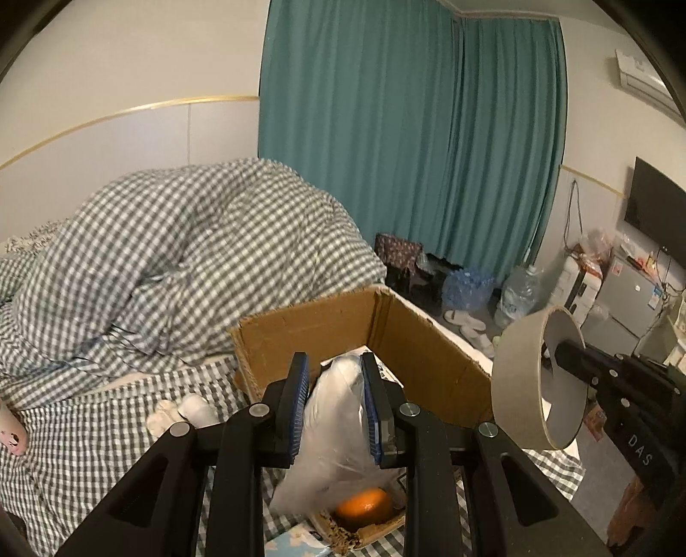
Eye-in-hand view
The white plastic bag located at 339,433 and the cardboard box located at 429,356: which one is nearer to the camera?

In the comparison between the white plastic bag located at 339,433 and the cardboard box located at 429,356, the closer to the camera is the white plastic bag.

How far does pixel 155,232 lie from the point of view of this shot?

The range from the camera to pixel 155,232 is 33.8cm.

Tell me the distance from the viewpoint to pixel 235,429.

The camera is separated from pixel 235,429 by 6.8cm.

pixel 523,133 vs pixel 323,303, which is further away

When pixel 523,133 and pixel 323,303 are compared by camera distance, the farther is pixel 523,133.

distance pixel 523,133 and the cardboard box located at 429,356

Measured point to point, pixel 523,133 and the cardboard box located at 429,356 are 201.7cm apart.

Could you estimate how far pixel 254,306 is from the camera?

Pixel 254,306 has a depth from the camera of 42.4cm.

